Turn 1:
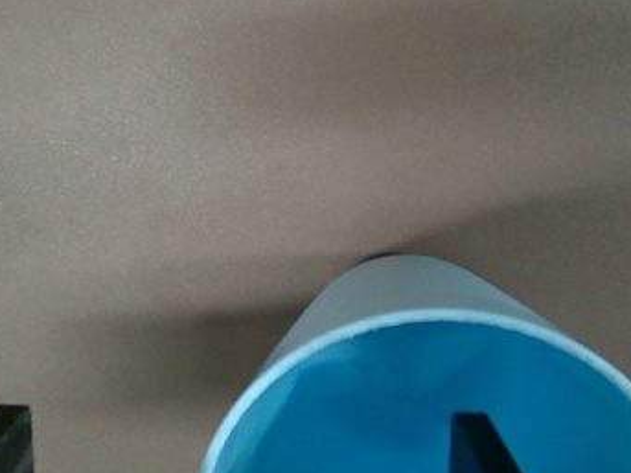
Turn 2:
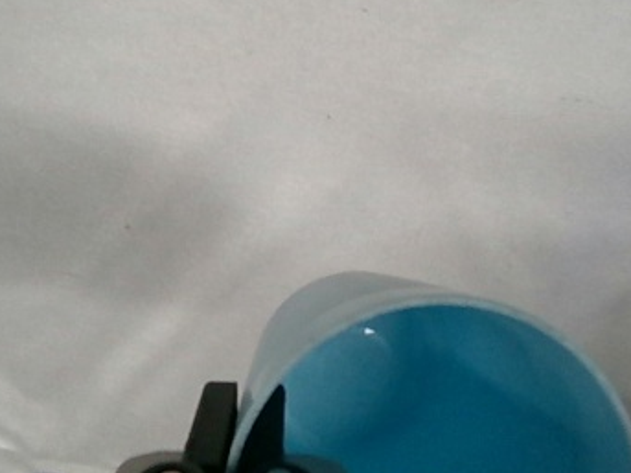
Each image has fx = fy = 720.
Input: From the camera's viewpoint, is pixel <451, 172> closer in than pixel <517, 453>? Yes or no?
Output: no
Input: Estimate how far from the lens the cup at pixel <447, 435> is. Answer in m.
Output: 0.203
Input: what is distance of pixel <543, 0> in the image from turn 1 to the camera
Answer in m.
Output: 0.172
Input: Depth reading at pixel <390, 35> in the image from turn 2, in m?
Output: 0.297
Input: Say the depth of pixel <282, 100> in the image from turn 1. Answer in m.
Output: 0.180
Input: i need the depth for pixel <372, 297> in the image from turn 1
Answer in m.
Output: 0.133
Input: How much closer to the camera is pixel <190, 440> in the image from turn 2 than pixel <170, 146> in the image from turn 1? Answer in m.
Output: 0.046
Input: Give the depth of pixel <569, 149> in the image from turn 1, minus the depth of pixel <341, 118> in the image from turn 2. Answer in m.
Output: -0.128
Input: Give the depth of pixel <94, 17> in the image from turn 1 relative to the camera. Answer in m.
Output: 0.178
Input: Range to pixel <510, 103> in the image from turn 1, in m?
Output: 0.177
